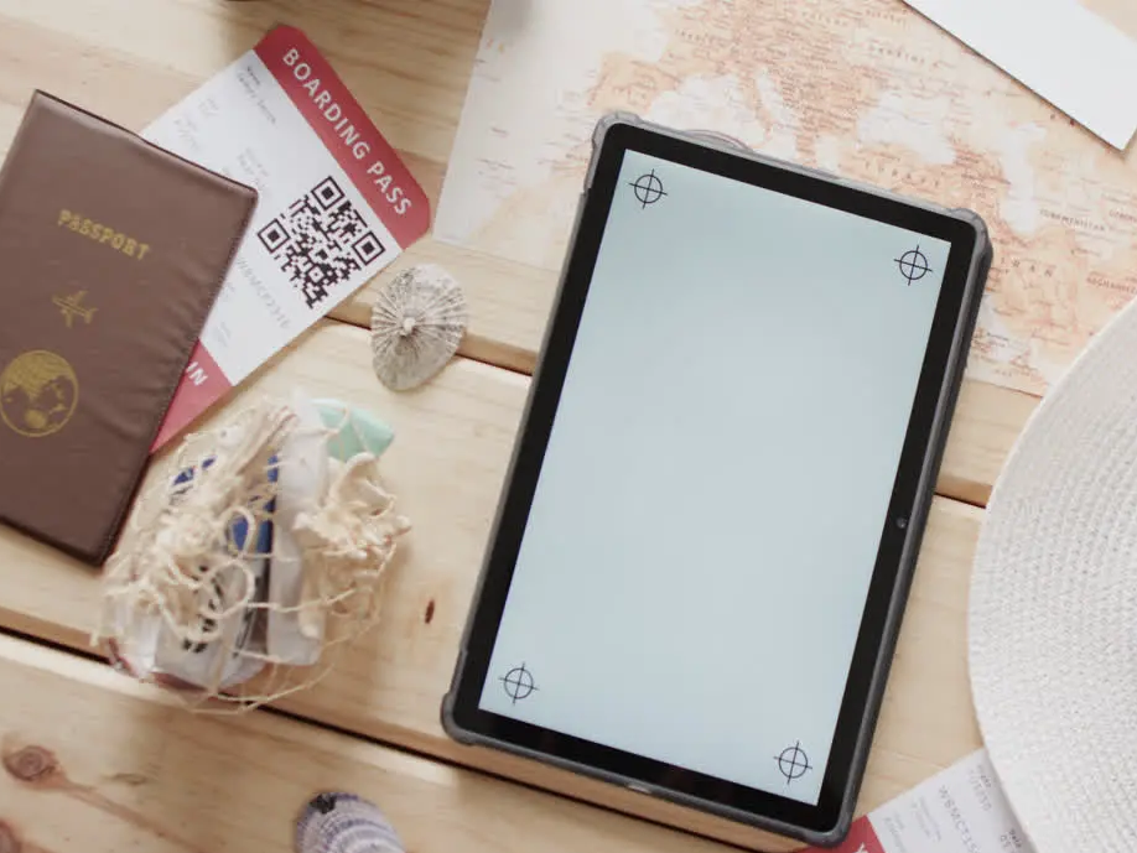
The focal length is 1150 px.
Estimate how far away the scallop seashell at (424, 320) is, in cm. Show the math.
Edges: (417, 265), (417, 389)
True span ≈ 6.7 cm
Span in the image = 389 − 265 = 124 px
Distance = focal length × true span ÷ span in the image = 1150 × 6.7 ÷ 124 = 62.1 cm
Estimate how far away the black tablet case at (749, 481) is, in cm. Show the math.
Edges: (805, 166), (639, 795)
True span ≈ 33.2 cm
Span in the image = √((805 − 639)² + (795 − 166)²) = 651 px
Distance = focal length × true span ÷ span in the image = 1150 × 33.2 ÷ 651 = 58.6 cm
